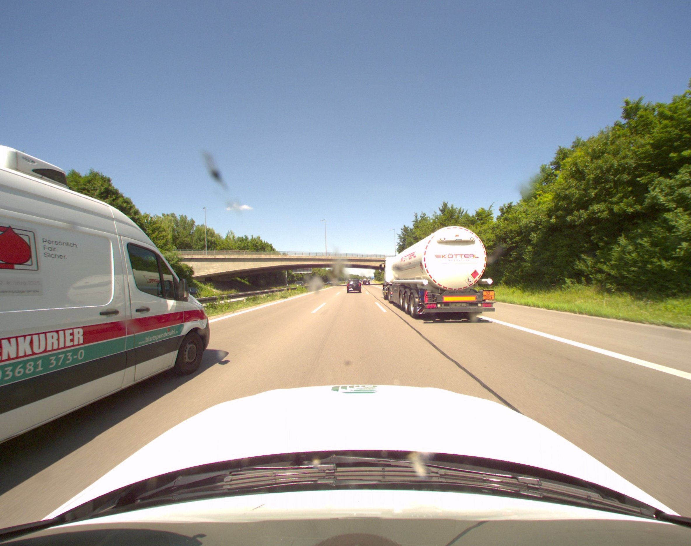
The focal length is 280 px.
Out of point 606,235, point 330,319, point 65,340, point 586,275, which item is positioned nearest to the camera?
point 65,340

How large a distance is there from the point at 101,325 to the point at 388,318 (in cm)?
937

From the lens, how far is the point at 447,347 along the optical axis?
245 inches

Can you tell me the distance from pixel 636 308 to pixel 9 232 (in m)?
18.2

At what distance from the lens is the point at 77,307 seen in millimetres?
2746

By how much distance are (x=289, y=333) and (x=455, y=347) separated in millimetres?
4622

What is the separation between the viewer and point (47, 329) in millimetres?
2607

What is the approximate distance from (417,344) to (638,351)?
447 centimetres

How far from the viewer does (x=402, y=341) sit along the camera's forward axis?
7.00 m

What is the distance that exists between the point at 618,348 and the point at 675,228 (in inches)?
370

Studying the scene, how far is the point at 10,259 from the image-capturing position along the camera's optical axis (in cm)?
232

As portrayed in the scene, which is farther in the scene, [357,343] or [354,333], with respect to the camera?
[354,333]

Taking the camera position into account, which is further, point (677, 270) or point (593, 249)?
point (593, 249)

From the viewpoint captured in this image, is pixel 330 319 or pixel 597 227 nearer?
pixel 330 319

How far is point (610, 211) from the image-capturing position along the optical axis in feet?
49.9

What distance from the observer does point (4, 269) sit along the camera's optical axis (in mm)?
2352

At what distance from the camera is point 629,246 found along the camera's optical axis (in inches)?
526

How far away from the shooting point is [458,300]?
28.0 feet

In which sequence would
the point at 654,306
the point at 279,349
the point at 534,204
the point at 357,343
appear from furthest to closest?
the point at 534,204 → the point at 654,306 → the point at 357,343 → the point at 279,349

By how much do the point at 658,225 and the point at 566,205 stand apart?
479cm

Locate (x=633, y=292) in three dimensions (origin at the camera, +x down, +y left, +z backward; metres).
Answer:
(0.94, -14.09, -13.51)

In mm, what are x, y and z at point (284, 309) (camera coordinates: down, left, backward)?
(2003, 3391, -15798)

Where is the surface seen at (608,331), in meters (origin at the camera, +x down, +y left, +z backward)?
(1.63, -7.41, -7.77)
